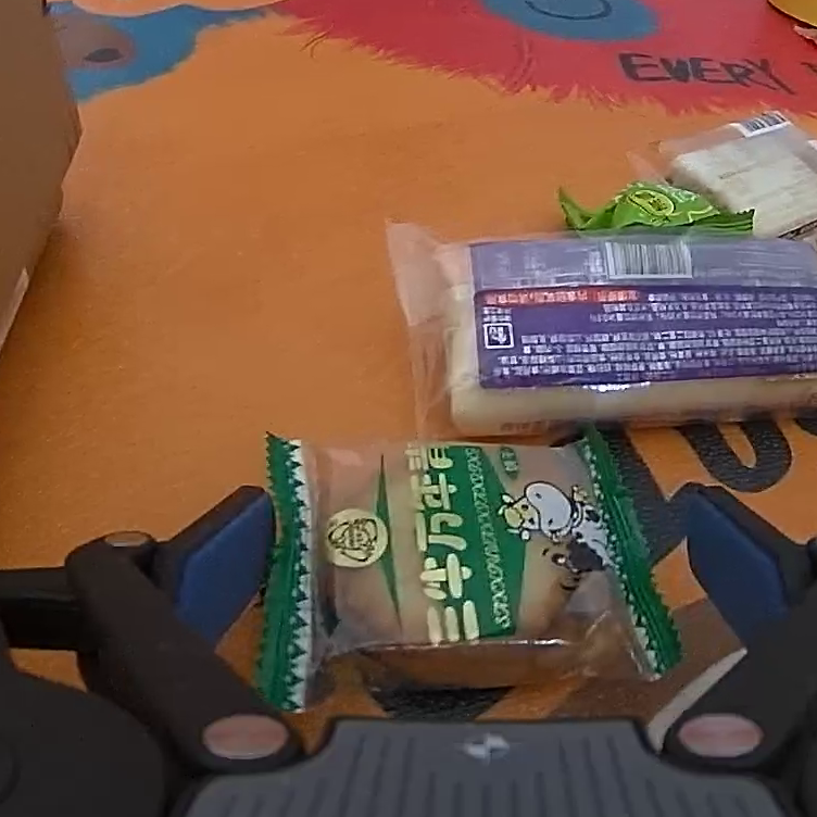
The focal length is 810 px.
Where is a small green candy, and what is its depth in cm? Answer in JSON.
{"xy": [645, 208], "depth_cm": 22.0}
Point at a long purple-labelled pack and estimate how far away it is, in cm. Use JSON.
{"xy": [656, 330], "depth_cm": 18.9}
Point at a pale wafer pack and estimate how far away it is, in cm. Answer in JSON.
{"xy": [770, 173], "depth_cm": 25.4}
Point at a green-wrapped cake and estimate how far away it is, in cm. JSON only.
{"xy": [461, 564], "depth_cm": 13.5}
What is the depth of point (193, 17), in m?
0.349
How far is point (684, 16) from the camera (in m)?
0.419
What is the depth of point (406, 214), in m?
0.257
